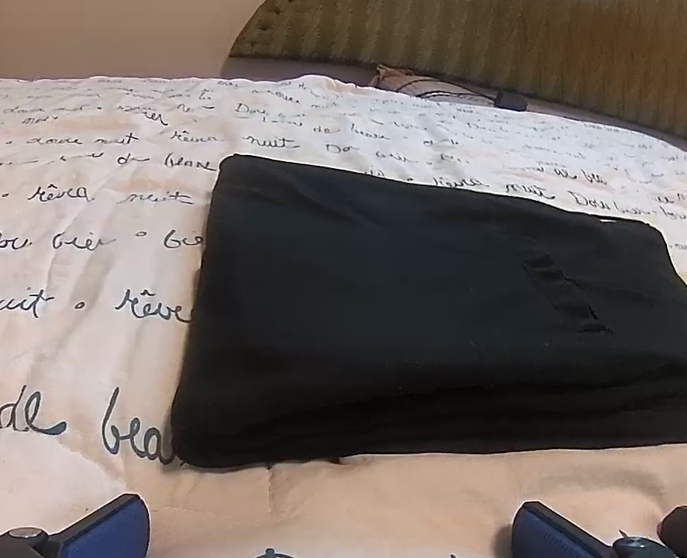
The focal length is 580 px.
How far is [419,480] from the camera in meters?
0.146

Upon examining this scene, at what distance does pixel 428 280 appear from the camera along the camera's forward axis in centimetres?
22.1

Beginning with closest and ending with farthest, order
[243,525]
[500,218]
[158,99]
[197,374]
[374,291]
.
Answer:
[243,525]
[197,374]
[374,291]
[500,218]
[158,99]

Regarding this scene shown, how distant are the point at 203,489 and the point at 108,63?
1.521 metres

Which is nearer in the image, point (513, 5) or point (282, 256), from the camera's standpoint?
point (282, 256)

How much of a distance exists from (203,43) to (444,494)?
1.478 m

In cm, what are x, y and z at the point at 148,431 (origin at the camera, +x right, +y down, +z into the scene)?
(-5.5, 4.2, 15.0)

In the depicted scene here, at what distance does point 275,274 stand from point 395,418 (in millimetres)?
75

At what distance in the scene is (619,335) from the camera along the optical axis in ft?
0.650

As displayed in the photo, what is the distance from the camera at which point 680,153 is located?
84.6 centimetres

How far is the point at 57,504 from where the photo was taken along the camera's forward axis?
11.7 cm

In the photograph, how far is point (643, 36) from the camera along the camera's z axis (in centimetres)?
146.8

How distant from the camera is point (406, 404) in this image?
15.6 centimetres

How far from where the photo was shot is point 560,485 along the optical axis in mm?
151

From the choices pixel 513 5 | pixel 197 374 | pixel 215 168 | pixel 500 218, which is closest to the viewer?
pixel 197 374

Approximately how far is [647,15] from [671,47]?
0.140 meters

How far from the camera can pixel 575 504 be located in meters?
0.146

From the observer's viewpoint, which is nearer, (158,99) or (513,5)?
(158,99)

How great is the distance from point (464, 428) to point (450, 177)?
293 mm

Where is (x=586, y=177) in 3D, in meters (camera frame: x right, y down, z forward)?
(0.221, -0.099, 0.489)

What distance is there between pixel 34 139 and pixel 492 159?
1.243 ft

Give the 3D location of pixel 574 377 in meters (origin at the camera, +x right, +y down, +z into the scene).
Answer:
(0.073, 0.029, 0.169)

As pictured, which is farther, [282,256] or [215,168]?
[215,168]
